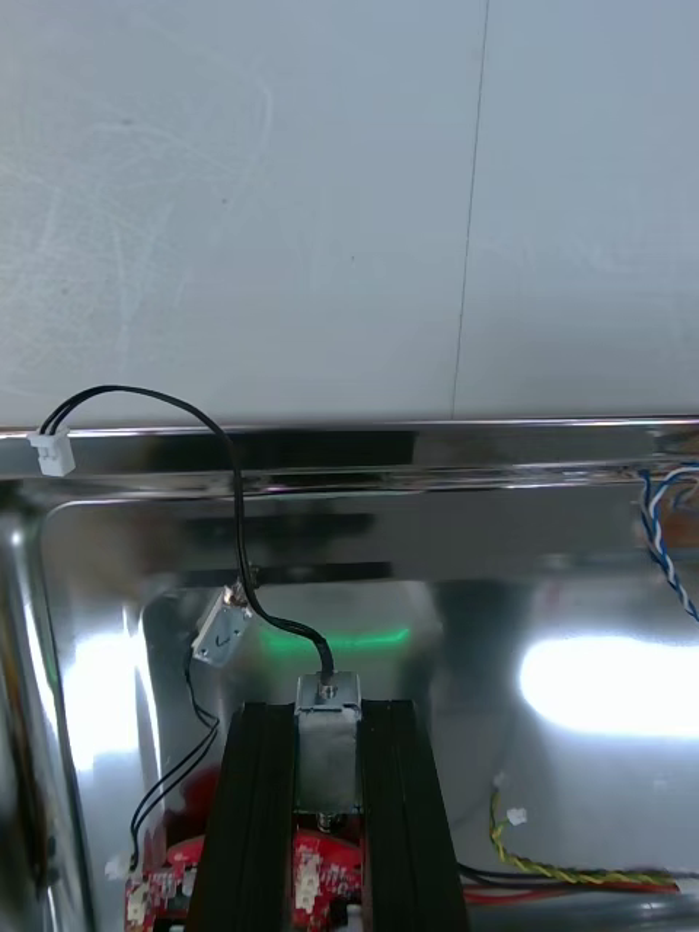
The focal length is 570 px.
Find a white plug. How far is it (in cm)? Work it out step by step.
Pixel: (54, 455)
Edges: (47, 434), (57, 475)
Apparent span = sqrt((57 - 47)^2 + (475 - 434)^2) = 42 px
Physical span: about 1.0 cm
Distance = focal length * physical span / apparent span = 570 * 1.0 / 42 = 13.6 cm
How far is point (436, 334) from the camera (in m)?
0.164
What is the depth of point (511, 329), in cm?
16.6
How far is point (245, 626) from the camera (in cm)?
17.2
